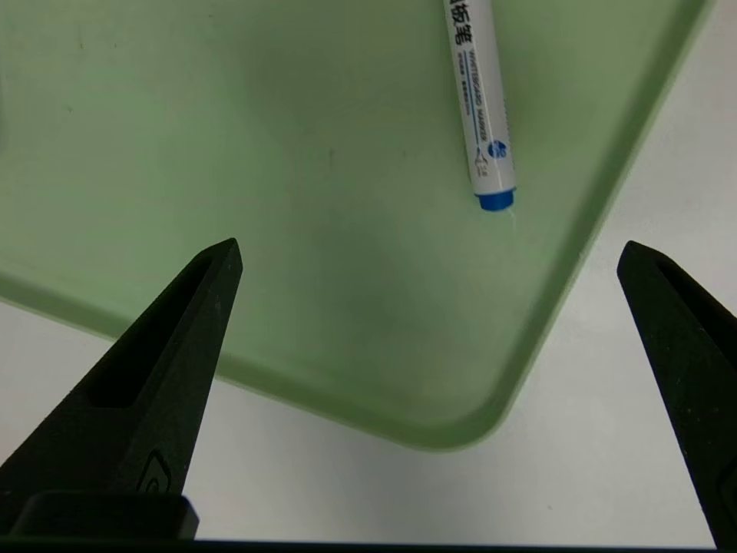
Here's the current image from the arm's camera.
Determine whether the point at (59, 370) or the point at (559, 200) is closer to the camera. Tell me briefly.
Looks like the point at (559, 200).
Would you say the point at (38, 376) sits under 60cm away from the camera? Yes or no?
Yes.
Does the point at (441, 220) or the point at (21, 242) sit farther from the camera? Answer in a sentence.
The point at (21, 242) is farther.
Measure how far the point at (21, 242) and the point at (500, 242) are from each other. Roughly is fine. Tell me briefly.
~22cm
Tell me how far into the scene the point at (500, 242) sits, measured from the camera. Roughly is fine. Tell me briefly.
21cm, roughly.
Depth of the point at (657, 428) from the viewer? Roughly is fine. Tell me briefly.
Maybe 22cm.
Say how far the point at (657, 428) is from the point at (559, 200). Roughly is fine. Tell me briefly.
roughly 12cm
